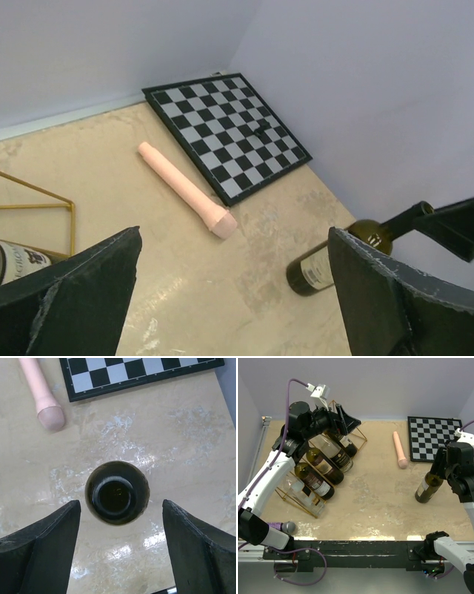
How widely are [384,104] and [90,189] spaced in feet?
2.002

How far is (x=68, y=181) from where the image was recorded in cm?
52.4

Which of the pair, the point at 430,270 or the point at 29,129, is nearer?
the point at 29,129

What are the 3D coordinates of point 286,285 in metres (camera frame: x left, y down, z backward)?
(-0.096, 0.203, -0.598)

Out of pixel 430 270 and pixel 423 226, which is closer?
pixel 423 226

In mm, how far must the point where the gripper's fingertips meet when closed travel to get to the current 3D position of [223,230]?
419

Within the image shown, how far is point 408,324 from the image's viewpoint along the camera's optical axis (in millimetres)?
72

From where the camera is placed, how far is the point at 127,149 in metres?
0.609

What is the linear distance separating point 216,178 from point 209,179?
0.60 inches

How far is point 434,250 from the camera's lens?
72.6 centimetres

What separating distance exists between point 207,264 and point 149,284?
4.05 inches

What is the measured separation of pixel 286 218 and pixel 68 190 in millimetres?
422

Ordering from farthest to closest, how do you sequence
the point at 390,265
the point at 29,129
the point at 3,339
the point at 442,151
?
the point at 442,151 > the point at 29,129 > the point at 390,265 > the point at 3,339

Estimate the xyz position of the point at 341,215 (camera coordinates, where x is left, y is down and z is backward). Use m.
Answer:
(-0.262, 0.091, -0.780)

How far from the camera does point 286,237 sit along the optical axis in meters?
0.663

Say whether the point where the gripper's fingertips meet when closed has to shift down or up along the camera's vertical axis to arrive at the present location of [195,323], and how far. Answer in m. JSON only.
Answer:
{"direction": "down", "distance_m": 0.197}

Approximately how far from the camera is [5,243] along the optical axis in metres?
0.332

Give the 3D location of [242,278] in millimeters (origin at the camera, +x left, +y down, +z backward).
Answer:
(-11, 179, -565)

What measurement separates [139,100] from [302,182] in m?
0.418

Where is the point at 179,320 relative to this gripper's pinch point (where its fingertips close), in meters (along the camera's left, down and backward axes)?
(0.085, 0.189, -0.333)

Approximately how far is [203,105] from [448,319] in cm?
72.2

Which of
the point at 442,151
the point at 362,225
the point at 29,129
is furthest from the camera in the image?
the point at 442,151

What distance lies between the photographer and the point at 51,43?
0.487 m

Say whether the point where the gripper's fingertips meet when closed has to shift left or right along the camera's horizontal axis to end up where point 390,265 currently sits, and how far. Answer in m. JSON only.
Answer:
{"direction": "right", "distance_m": 0.048}

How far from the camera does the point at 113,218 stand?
52.3 cm

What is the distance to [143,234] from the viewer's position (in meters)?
0.531

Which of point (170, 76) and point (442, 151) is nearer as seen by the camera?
point (442, 151)
